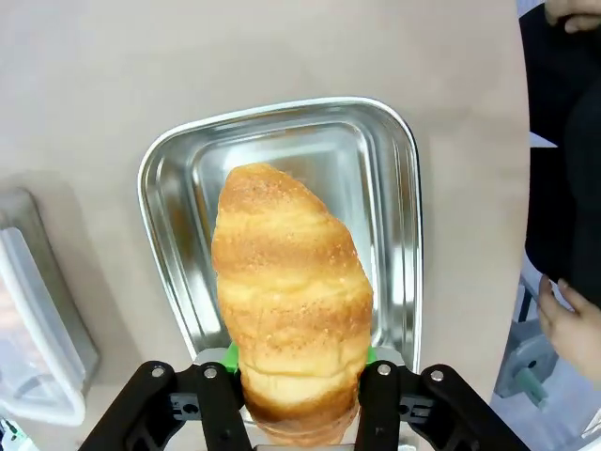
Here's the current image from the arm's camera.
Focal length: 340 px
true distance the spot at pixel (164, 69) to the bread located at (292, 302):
162mm
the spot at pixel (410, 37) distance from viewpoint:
172mm
